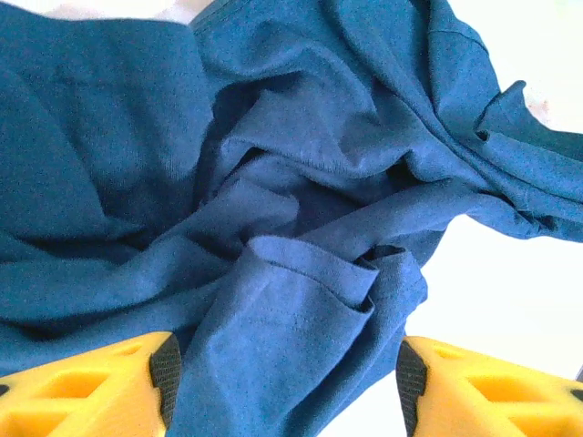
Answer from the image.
the blue t-shirt @ (273, 182) distance from the point at (526, 396) ... 5 inches
est. distance the point at (415, 392) to the point at (563, 45) ... 16 inches
the blue t-shirt @ (273, 182) depth (from camera) ... 7 inches
closer: the point at (98, 103) or the point at (526, 396) ... The point at (526, 396)
the point at (68, 53) depth estimate ... 6 inches
range the point at (98, 103) to the point at (68, 53) ... 1 inch
